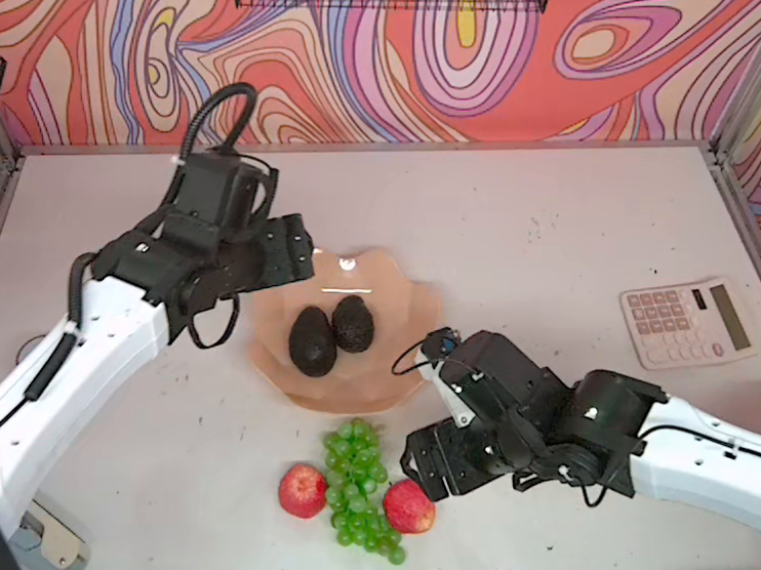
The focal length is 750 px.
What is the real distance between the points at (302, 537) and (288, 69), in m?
0.677
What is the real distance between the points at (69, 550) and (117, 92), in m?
0.681
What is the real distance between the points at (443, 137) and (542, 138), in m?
0.168
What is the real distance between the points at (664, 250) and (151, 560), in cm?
81.6
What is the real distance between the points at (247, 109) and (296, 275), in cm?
16.9
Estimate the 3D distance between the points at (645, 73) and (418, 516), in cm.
76.9
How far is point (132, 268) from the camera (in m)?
0.564
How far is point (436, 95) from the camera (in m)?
1.218
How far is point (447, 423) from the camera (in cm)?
70.5
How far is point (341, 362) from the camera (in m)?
0.966
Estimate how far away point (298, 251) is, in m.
0.744
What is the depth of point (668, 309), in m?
1.024
